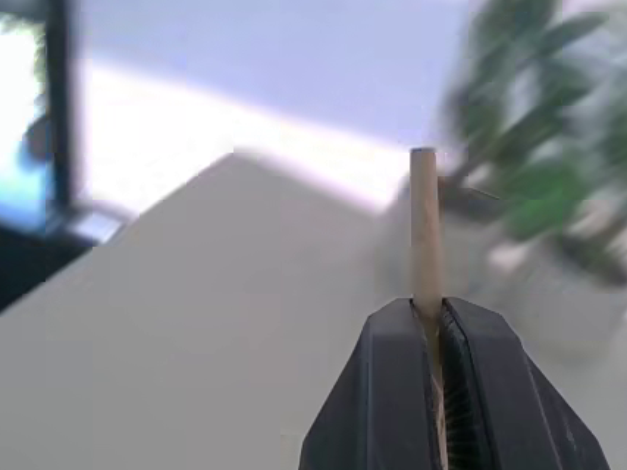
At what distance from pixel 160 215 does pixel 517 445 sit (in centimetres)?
48.3

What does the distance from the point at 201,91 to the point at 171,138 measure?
0.10 m

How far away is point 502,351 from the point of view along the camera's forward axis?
7.3 cm

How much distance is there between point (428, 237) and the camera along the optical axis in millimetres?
103

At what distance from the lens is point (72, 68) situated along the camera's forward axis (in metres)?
0.90

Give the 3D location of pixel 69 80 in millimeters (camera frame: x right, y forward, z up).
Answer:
(-359, 911, 228)

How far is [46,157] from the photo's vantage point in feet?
3.28

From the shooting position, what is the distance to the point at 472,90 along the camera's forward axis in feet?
1.45

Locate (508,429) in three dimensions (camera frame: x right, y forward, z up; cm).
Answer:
(2.2, 6.2, -2.2)

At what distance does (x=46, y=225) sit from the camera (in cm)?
96.3

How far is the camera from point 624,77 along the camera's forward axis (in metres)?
0.40

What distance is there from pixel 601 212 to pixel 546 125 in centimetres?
8.2

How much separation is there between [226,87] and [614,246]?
22.01 inches

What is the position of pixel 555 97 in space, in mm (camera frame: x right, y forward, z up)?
(182, 426, 104)

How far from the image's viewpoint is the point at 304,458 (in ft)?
0.21

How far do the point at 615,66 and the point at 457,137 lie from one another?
12.5 centimetres

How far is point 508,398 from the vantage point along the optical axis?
66mm
